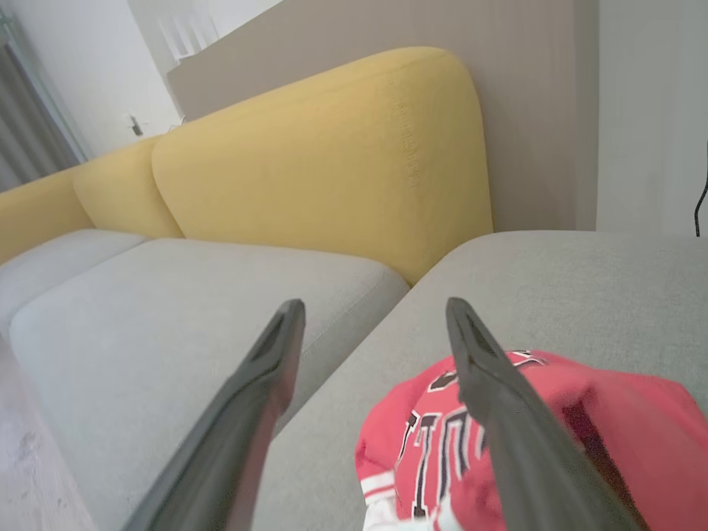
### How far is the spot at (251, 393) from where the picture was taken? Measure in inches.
The depth is 3 inches.

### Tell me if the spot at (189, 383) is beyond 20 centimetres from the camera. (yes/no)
yes

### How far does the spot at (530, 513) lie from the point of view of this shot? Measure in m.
It's 0.06 metres away.

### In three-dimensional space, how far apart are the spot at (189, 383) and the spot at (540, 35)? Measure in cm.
approx 84 centimetres

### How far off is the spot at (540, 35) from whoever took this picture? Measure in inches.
About 26 inches.

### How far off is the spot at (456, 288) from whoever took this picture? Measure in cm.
About 49 centimetres from the camera.

